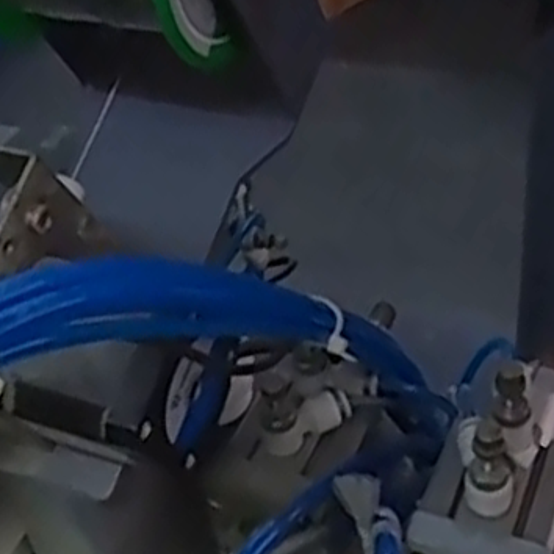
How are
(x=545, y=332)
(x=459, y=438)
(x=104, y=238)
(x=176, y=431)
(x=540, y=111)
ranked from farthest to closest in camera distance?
(x=545, y=332) → (x=540, y=111) → (x=459, y=438) → (x=104, y=238) → (x=176, y=431)

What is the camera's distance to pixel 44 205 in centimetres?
26.8

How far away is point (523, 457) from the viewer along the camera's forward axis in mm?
329

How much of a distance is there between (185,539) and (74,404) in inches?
5.32

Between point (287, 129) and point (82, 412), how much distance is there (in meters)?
0.117

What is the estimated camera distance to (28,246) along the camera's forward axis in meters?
0.267

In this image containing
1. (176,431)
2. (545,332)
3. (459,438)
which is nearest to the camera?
(176,431)

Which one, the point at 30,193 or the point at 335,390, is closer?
the point at 30,193

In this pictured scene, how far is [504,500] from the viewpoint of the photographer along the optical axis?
31.2 cm

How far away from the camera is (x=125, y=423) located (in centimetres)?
24.8

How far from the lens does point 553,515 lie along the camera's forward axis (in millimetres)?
324

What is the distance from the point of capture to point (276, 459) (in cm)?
33.9

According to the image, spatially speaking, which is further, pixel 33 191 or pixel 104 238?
pixel 104 238

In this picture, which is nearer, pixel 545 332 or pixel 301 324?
pixel 301 324

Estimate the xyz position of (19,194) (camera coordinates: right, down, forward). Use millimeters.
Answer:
(-66, -21, 260)

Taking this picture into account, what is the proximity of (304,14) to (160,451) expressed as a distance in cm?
13.9

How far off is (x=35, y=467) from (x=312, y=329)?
9.1 centimetres

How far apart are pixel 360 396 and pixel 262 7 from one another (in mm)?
140

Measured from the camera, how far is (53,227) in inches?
10.74

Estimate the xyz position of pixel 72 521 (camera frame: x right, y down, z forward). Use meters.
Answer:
(-0.061, 0.073, 0.307)

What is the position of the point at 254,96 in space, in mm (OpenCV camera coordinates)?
(-7, -56, 311)

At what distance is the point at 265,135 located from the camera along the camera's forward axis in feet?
1.053
